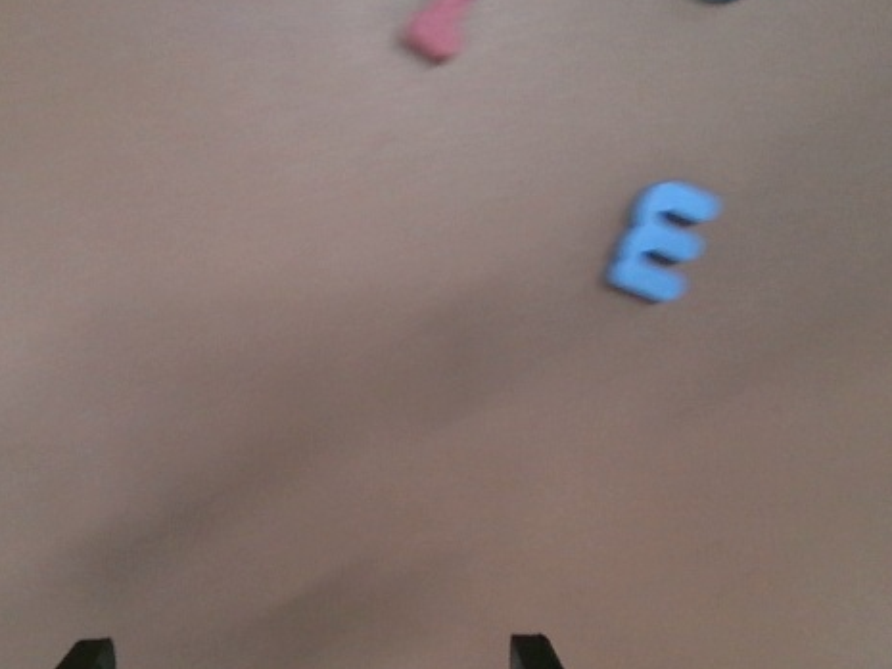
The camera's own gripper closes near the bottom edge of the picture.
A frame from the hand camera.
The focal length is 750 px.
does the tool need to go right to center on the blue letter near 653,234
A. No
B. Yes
B
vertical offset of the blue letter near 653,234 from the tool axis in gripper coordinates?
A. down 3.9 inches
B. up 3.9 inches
B
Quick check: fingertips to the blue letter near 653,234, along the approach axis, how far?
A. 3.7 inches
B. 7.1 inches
A
